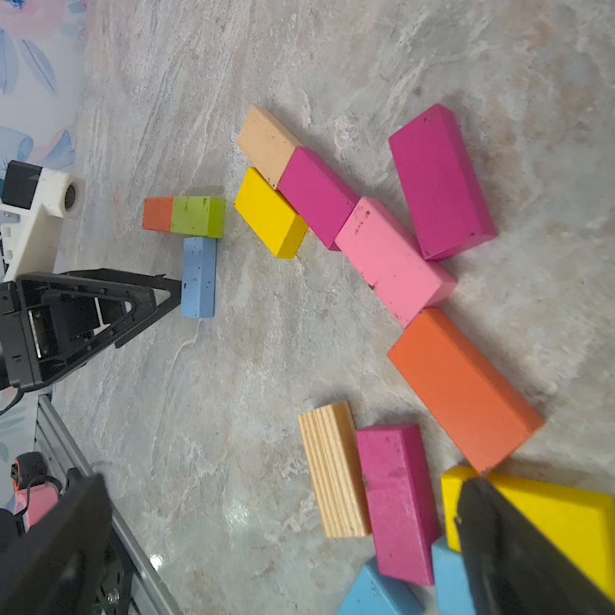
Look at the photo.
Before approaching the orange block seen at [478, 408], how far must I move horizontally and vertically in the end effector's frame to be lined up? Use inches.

It's 2.9 in right and 1.5 in down in the gripper's frame.

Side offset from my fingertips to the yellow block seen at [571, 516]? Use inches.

Best guess: 3.8 in right.

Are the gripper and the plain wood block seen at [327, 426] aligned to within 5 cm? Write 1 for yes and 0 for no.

0

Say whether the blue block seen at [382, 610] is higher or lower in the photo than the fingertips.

The blue block seen at [382, 610] is lower in the photo.

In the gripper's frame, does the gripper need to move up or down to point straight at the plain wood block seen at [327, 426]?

Move down.

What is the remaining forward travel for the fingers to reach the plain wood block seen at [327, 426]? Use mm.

106 mm in the pointing direction.

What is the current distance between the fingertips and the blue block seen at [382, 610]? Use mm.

Close to 153 mm.

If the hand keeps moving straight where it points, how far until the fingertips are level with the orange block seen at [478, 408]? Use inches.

2.6 in in the pointing direction.

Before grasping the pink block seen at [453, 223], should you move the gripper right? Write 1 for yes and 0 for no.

1

